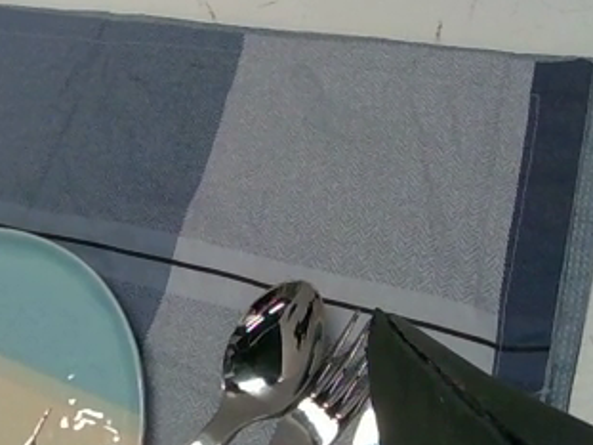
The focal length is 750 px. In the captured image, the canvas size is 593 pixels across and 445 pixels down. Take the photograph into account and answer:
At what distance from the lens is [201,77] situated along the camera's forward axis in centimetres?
41.0

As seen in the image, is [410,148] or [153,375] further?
[410,148]

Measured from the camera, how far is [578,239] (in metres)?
0.332

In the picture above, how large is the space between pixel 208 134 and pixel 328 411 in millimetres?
158

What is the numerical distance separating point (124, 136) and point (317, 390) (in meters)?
0.176

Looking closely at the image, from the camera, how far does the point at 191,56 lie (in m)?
0.417

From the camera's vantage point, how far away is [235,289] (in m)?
0.350

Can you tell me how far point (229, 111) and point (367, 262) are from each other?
0.114 meters

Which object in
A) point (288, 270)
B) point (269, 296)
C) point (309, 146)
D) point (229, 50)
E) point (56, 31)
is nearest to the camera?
point (269, 296)

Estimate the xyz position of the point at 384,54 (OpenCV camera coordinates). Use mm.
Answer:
(44, -86, 394)

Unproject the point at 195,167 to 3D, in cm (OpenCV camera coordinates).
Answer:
(-5.3, -2.8, 38.4)

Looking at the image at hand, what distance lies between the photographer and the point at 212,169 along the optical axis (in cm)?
38.2

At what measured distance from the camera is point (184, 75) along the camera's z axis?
41.3 centimetres

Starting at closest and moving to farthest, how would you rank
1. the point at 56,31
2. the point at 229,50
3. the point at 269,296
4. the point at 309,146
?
the point at 269,296 → the point at 309,146 → the point at 229,50 → the point at 56,31

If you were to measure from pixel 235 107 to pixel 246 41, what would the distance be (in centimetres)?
4.4

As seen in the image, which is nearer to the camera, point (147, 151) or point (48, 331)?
point (48, 331)

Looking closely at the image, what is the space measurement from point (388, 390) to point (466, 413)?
4.0 cm

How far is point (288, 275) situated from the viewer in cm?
34.8

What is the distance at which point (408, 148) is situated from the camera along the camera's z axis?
1.203 ft

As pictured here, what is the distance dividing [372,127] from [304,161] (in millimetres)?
37

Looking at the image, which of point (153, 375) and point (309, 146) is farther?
point (309, 146)

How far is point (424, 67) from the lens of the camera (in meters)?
0.386

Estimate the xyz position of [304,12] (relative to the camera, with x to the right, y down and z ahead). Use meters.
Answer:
(0.003, -0.115, 0.417)
